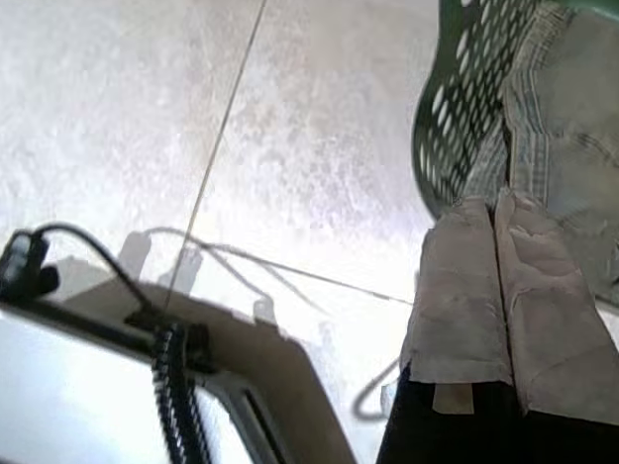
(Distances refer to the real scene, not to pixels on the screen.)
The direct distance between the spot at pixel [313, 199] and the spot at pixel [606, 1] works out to 38.8 cm.
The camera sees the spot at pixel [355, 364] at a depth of 68.3 cm.
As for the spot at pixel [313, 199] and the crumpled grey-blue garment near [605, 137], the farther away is the spot at pixel [313, 199].
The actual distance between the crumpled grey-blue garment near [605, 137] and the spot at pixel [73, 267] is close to 57.2 cm.
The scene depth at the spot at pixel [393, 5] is 72.1 cm.
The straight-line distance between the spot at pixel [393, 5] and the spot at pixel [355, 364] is 40.0 cm.
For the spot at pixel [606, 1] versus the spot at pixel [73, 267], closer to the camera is the spot at pixel [606, 1].
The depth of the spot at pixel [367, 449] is 67.3 cm.
